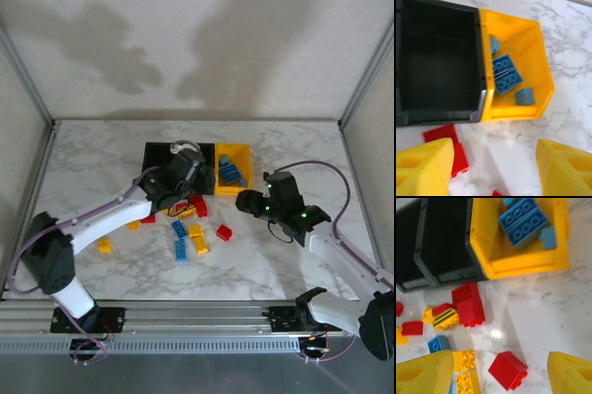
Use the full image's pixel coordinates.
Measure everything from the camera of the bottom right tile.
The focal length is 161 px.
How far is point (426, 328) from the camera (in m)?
0.354
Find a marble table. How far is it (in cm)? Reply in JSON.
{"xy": [589, 308], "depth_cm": 20.5}
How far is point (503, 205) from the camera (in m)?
0.296
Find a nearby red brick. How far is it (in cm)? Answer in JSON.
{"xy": [508, 371], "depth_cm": 21.1}
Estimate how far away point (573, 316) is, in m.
0.213
